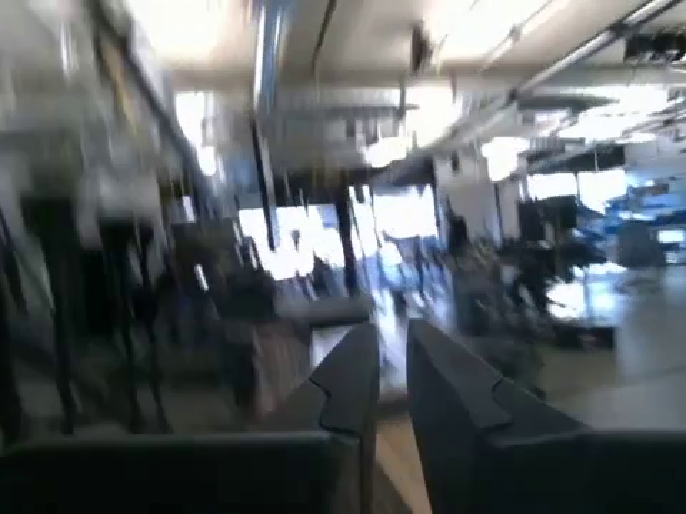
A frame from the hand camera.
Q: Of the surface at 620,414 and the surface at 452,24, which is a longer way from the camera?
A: the surface at 452,24
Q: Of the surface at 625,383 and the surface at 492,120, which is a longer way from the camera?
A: the surface at 492,120
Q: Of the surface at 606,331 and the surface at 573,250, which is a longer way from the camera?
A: the surface at 573,250
